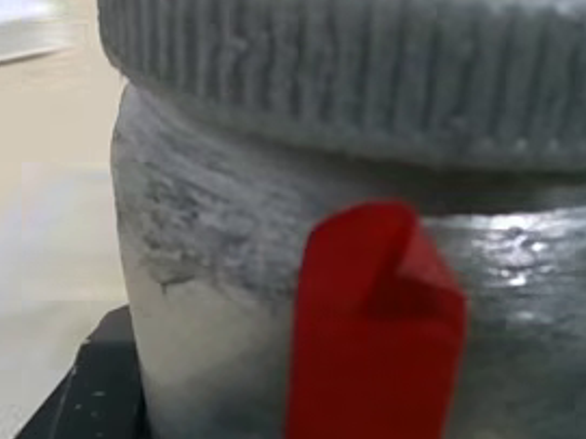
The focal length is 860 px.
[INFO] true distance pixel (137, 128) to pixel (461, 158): 23 mm
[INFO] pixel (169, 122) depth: 58 mm
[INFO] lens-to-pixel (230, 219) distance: 56 mm
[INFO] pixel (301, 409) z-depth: 54 mm
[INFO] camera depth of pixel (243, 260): 56 mm
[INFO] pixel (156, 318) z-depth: 61 mm
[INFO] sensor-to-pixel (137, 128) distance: 61 mm
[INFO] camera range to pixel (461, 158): 51 mm
